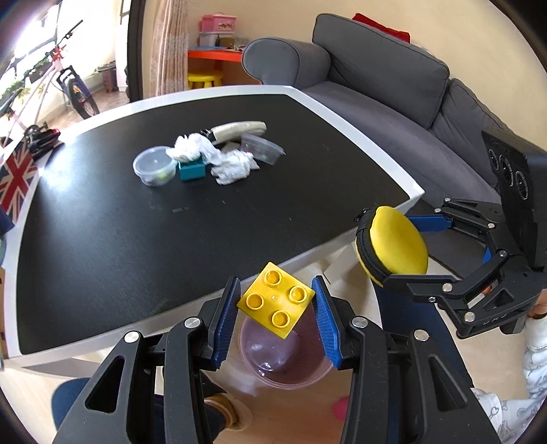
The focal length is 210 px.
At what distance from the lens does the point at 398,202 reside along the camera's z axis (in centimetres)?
31.0

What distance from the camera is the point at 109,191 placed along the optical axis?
0.209m

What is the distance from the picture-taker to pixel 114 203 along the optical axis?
0.661ft

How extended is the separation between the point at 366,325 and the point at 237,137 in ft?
0.838

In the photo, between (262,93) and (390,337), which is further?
(262,93)

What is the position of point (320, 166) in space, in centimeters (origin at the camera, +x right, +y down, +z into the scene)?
(7.0, -10.3, 31.5)

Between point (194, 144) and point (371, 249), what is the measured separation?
21.4 centimetres

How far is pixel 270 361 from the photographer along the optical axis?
19.60 inches

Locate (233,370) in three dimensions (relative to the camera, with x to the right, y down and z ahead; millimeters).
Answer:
(-117, 383, 482)

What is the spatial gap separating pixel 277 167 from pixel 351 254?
38.3cm

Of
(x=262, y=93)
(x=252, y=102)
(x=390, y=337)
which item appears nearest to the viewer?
(x=390, y=337)

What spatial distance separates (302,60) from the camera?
21.11 inches

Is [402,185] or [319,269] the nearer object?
[402,185]

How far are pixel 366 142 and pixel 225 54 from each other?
101.9 cm

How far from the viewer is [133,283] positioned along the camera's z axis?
15.8cm

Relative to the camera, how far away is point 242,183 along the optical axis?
0.257m

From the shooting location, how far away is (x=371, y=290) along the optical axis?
704 millimetres

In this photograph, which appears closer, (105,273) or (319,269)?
(105,273)

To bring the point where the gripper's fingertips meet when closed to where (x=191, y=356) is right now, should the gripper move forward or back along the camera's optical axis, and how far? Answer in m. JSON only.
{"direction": "back", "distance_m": 0.071}

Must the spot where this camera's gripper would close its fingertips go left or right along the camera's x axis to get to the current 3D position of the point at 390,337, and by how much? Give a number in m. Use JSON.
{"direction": "right", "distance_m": 0.048}

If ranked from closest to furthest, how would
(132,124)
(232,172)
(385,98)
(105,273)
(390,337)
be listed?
(390,337) < (105,273) < (232,172) < (132,124) < (385,98)

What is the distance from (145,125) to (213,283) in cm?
34.5

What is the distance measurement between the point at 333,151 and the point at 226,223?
0.827 feet

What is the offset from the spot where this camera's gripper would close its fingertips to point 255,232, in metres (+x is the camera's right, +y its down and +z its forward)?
(-0.021, -0.034, 0.088)

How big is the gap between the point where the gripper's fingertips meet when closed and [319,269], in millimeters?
624

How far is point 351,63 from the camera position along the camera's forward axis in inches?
30.94

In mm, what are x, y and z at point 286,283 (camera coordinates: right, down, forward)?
(6, 27, 110)
